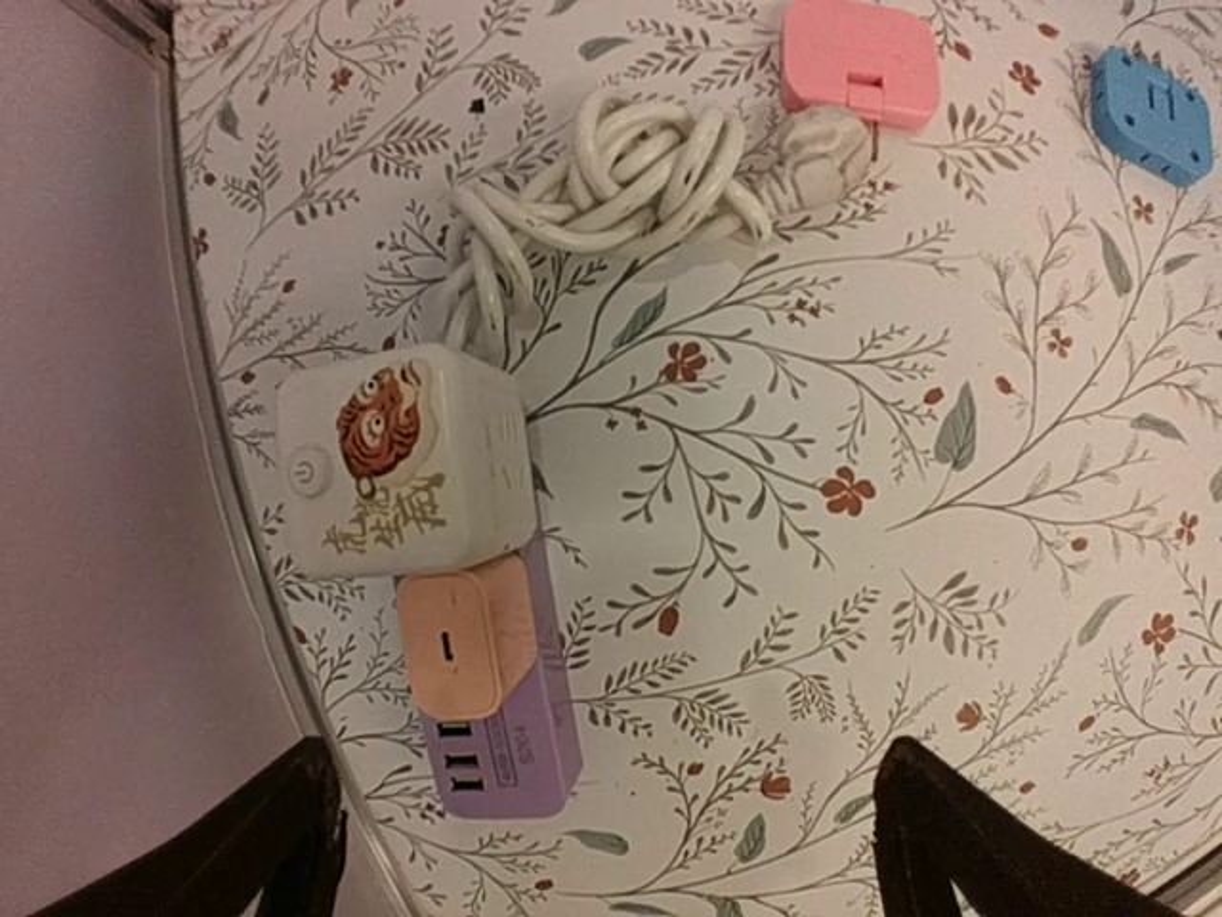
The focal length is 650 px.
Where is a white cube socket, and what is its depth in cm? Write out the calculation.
Position in the image: (405, 459)
Opposite edges: (391, 352), (417, 574)
Apparent span = √((417 - 391)² + (574 - 352)²) = 224 px
True span ≈ 5.5 cm
Depth = focal length × true span / apparent span = 650 × 5.5 / 224 = 16.0 cm
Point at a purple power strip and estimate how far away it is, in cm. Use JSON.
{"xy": [506, 765], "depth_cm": 20.6}
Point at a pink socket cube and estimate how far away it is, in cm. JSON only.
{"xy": [863, 58], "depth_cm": 21.3}
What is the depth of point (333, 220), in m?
0.258
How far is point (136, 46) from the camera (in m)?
0.312
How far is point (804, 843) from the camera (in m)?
0.220
